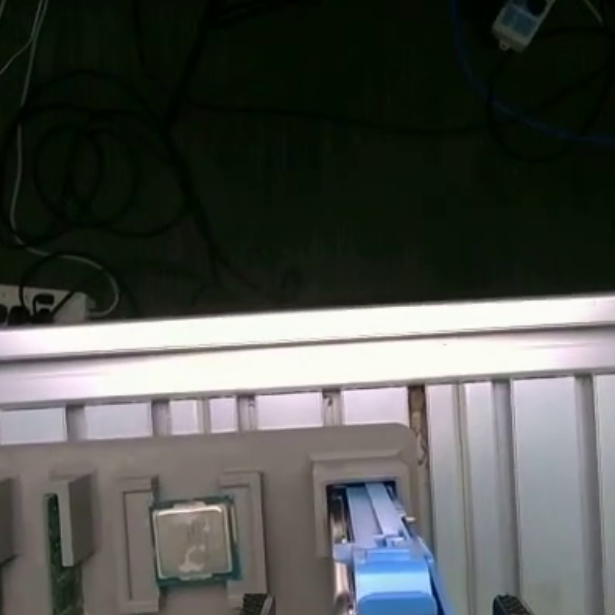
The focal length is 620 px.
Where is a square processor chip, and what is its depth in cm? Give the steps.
Location: (193, 541)
Opposite edges: (153, 545), (235, 537)
Size in pixels = √((235 − 153)² + (545 − 537)²) = 82 px
Real size ≈ 3.6 cm
Depth = focal length × real size ÷ size in pixels = 620 × 3.6 ÷ 82 = 27.2 cm
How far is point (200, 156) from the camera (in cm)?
110.8
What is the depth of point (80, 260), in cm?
111.0
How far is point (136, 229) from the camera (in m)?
1.110
